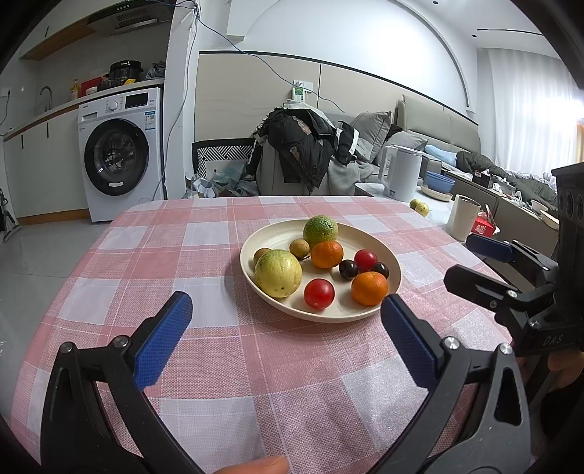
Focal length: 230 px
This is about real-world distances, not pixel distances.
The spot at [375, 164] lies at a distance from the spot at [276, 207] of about 171.0cm.
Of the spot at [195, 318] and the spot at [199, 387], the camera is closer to the spot at [199, 387].
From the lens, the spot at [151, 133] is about 107.0cm away.
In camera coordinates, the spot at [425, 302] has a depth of 27.1cm.
